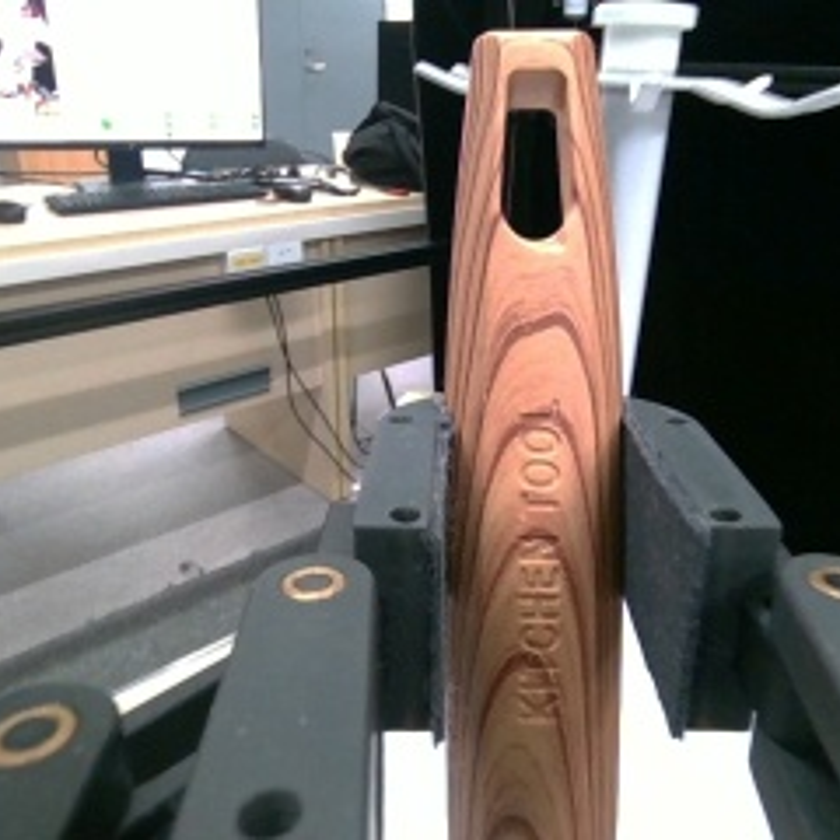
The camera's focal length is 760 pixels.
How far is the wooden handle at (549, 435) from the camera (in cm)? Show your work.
True size ≈ 2.2 cm
Edges: (453, 435), (621, 435)
Size in the image = 621 - 453 = 168 px
Depth = focal length · true size / size in the image = 760 · 2.2 / 168 = 10.0 cm
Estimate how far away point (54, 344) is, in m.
1.362
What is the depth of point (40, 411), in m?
1.387
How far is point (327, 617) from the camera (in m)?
0.065
